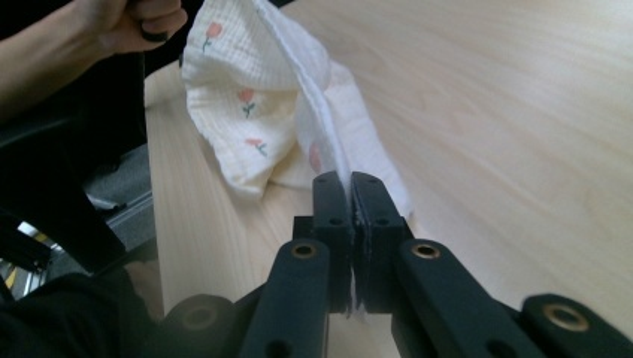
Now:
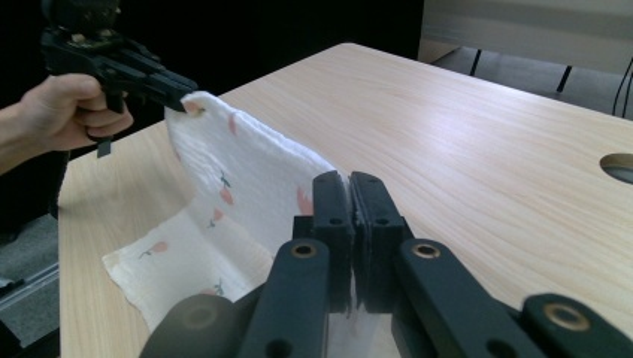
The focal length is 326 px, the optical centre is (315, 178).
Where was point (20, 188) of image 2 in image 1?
[116, 122]
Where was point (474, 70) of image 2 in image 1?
out of view
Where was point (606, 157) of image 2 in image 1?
out of view
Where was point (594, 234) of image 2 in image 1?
out of view
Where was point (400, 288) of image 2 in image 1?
on the gripper
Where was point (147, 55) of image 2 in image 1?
out of view
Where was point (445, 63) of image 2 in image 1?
out of view
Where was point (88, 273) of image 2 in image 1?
[177, 171]
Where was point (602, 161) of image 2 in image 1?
out of view
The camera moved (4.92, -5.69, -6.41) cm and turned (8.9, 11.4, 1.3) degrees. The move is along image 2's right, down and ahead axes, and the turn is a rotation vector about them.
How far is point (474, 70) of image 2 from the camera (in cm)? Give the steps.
In image 1: out of view, so can't triangulate
Depth ≈ 175.3 cm
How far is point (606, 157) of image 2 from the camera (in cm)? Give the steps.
In image 1: out of view, so can't triangulate
Depth ≈ 33.1 cm
